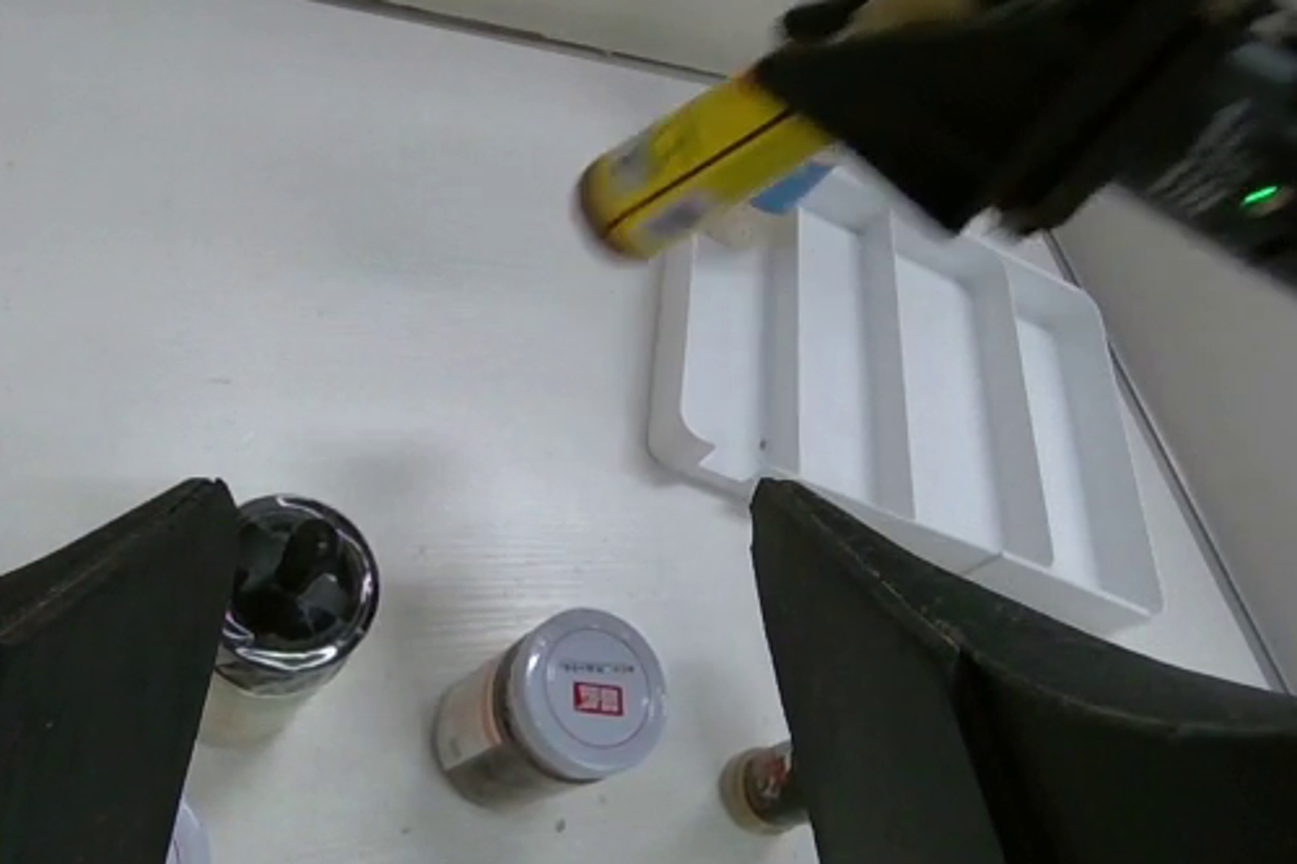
depth reading for the grey-lidded jar at pixel [561, 712] = 362 mm
dist the white tray at pixel [891, 367] to the grey-lidded jar at pixel [561, 712] = 398 mm
the white tray range from camera = 664 mm
width of the grey-lidded jar at pixel [561, 712] = 54 mm
